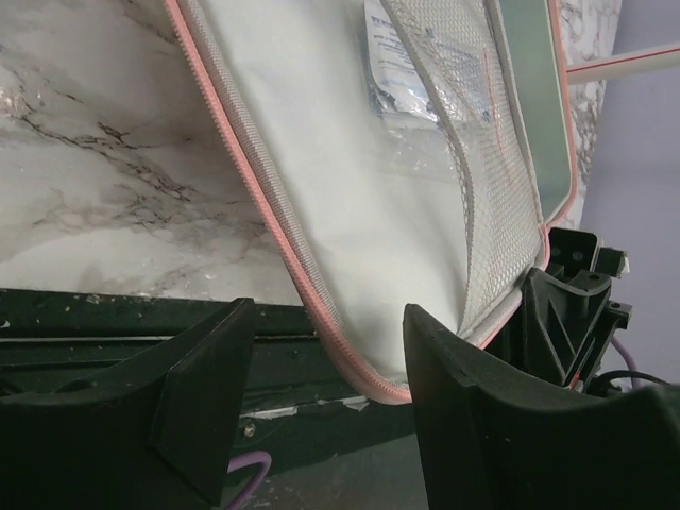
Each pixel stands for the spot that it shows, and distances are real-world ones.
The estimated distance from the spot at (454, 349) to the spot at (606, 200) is 87.6cm.
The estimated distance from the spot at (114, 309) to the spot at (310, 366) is 18.3cm.
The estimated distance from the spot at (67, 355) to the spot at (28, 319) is 3.1cm.
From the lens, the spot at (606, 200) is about 80.9cm away.
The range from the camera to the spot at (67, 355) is 25.7cm.
